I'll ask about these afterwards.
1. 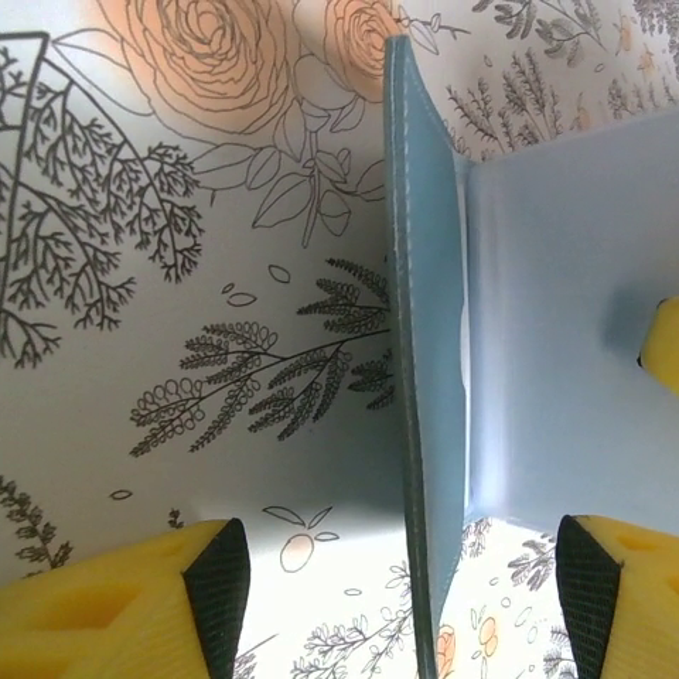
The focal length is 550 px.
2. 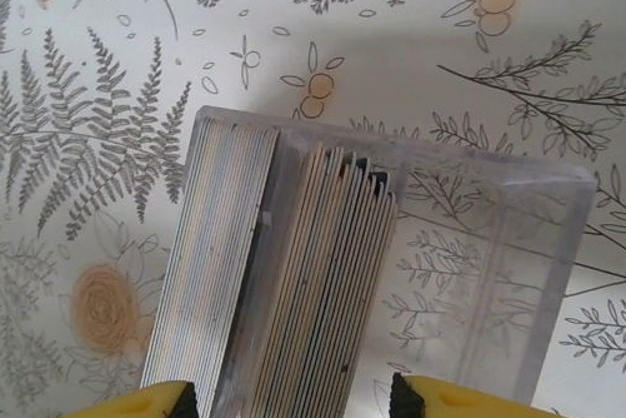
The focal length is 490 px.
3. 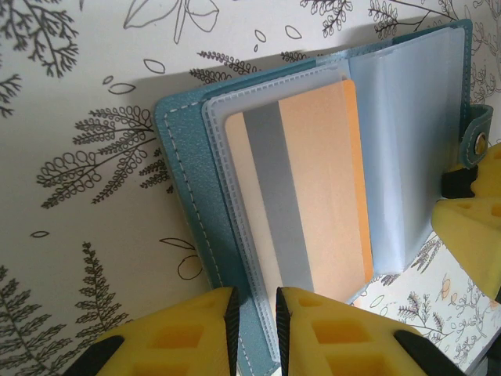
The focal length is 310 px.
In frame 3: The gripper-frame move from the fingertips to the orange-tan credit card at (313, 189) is two centimetres right, three centimetres up and two centimetres forward.
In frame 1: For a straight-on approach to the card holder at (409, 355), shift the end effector zero centimetres right and three centimetres up.
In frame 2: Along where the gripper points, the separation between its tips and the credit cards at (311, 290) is three centimetres.
